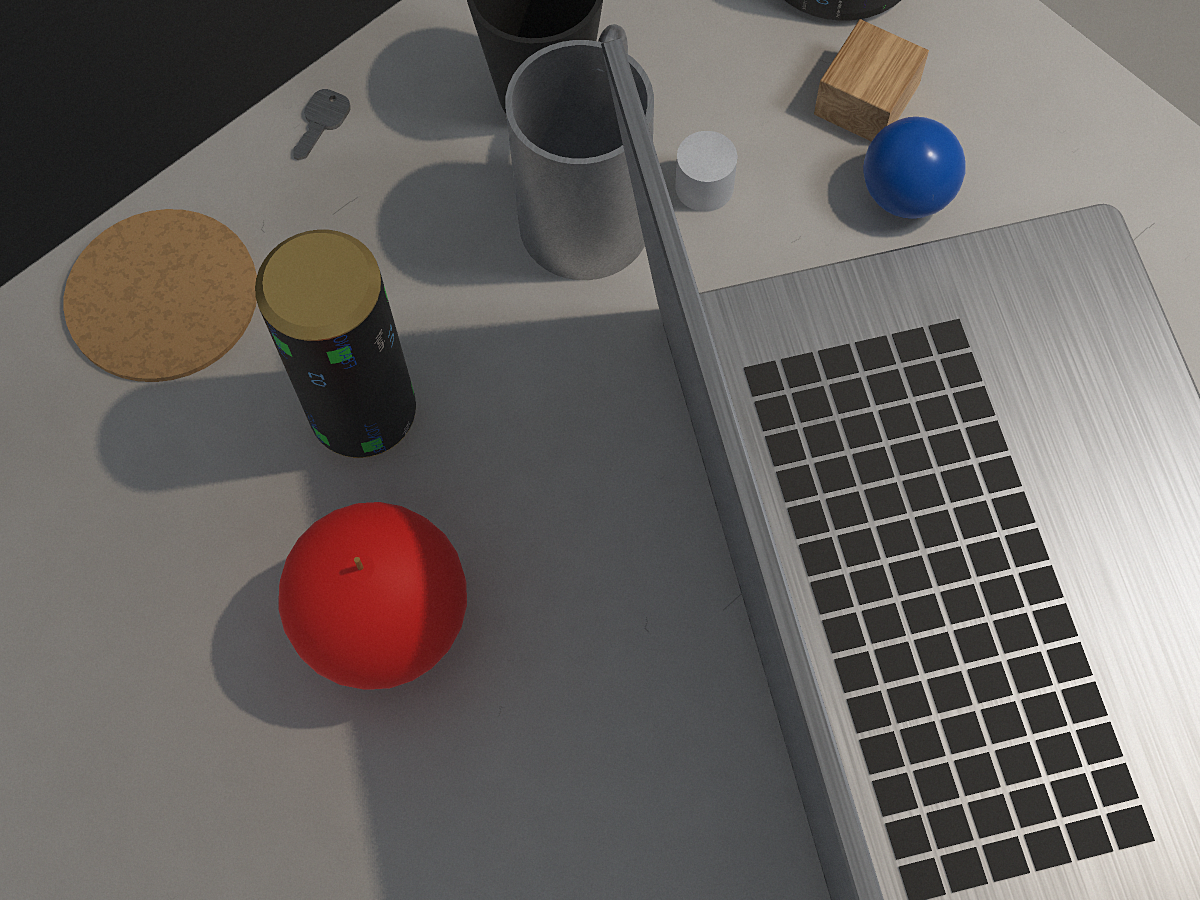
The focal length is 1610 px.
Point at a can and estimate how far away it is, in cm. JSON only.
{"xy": [337, 341], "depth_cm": 67.5}
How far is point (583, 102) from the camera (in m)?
0.796
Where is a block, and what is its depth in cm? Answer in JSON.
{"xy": [870, 80], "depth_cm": 83.6}
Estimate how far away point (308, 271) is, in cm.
67.8
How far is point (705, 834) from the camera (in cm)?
71.6
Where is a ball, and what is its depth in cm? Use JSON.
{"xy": [914, 167], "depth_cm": 79.7}
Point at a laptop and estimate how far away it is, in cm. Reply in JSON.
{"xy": [959, 546], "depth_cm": 75.4}
